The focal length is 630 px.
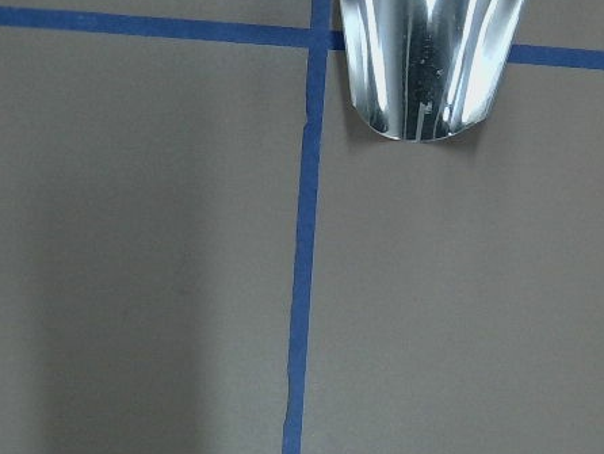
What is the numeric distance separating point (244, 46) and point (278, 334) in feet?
0.500

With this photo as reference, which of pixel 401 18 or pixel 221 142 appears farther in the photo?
pixel 221 142

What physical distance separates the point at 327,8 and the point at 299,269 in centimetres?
13.7

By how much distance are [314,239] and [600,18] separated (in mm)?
192

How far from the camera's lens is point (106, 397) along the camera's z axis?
337 millimetres

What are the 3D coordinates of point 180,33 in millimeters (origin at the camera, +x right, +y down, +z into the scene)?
(-63, -100, 329)

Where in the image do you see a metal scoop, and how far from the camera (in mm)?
[432, 25], 300 mm

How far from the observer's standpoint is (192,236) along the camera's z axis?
334mm

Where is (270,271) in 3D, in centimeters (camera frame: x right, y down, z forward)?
(-1.7, 2.4, 33.4)

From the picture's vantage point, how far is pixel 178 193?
333 mm

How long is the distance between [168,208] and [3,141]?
91 millimetres

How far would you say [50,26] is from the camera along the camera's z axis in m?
0.329

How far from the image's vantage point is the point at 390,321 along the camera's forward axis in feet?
1.102

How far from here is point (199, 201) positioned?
33.3 centimetres

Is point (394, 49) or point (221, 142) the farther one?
point (221, 142)

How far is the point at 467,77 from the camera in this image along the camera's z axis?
0.991 feet

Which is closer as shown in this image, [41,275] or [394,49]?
[394,49]

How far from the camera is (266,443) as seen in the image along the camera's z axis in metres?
0.339
